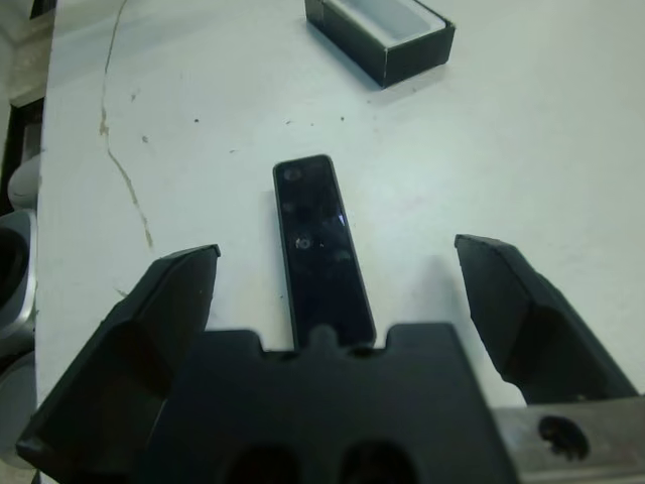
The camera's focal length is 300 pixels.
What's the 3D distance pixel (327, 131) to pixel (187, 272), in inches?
4.5 in
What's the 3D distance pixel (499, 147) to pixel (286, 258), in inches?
4.9 in
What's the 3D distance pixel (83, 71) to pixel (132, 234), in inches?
7.0 in
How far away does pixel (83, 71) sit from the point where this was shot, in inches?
8.8 in
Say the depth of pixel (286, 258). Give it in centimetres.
11.5 cm
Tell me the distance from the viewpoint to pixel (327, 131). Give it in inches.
6.6 in
